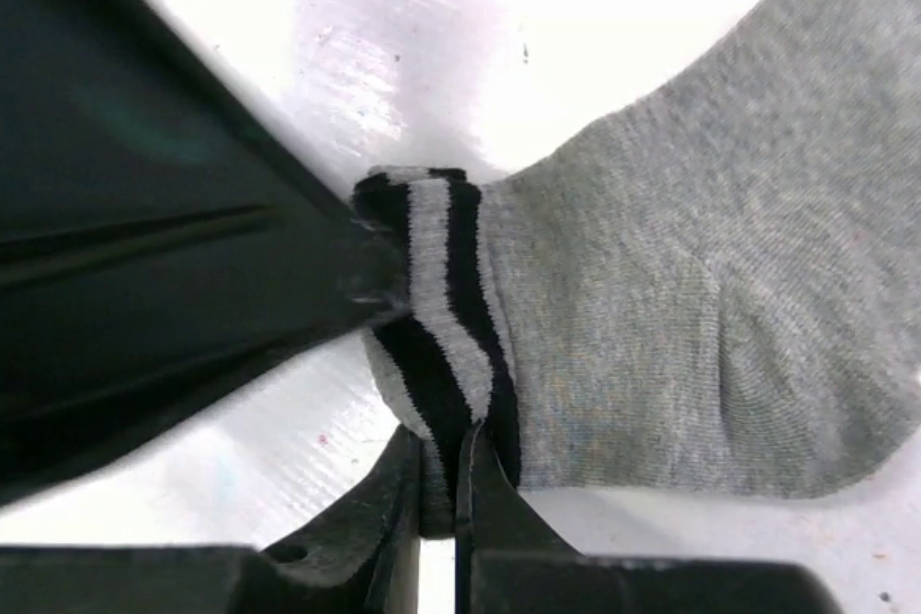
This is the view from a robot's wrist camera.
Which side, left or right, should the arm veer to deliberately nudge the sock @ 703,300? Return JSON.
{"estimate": "right"}
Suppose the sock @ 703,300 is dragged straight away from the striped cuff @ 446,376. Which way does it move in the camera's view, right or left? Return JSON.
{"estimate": "right"}
